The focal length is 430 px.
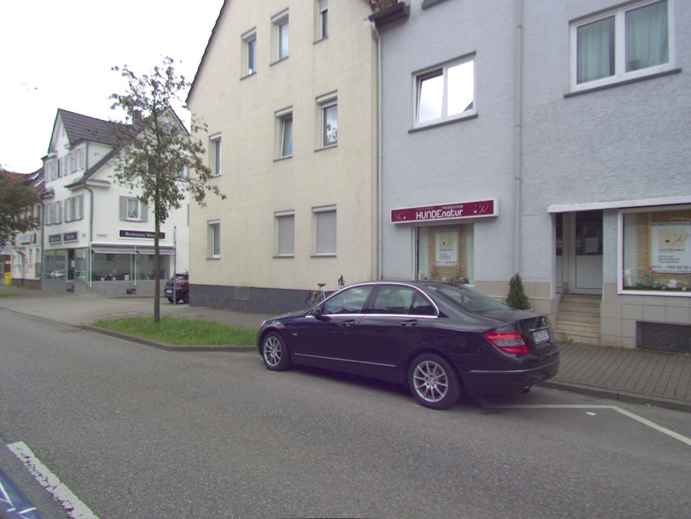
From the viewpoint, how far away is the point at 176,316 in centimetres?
1178

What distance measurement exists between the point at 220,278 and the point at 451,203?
8.82m

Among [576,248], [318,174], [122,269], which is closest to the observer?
[576,248]

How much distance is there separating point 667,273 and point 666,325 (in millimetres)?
851

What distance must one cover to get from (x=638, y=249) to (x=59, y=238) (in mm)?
29739

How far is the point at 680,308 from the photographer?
7049mm

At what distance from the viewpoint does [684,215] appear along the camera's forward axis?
24.0 feet

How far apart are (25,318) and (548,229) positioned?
1434 centimetres

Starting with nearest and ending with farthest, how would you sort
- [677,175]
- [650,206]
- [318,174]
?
[677,175] < [650,206] < [318,174]

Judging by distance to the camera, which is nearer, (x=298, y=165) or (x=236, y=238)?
(x=298, y=165)

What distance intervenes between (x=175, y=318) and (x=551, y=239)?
8879 millimetres

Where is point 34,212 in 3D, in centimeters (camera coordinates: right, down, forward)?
(-2247, -332, 3048)

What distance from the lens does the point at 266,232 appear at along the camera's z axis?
13.3 m

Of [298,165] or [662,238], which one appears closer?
[662,238]

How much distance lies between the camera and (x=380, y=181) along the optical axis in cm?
1084

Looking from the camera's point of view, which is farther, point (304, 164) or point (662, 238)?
point (304, 164)

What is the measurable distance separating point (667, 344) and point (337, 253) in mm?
7082

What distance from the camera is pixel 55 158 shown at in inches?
1083

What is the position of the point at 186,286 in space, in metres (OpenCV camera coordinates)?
(-6.85, 1.12, 18.37)

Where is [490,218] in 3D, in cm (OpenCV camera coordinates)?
(303, -83, 910)

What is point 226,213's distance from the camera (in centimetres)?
1471

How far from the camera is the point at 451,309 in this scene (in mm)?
4929

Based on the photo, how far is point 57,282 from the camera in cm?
2680
